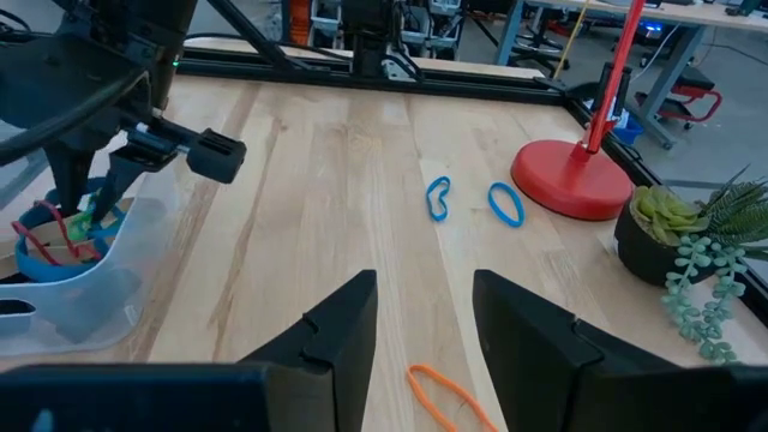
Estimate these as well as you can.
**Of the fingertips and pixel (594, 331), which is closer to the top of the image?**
The fingertips are closer to the top edge than pixel (594, 331).

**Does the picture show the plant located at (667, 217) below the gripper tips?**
No.

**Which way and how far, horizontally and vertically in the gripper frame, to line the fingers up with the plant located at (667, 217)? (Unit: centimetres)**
The sideways and vertical offset from the gripper's axis to the plant located at (667, 217) is 24.6 centimetres to the right and 6.7 centimetres down.

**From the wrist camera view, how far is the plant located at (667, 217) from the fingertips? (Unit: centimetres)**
The straight-line distance between the gripper tips and the plant located at (667, 217) is 34.5 centimetres.

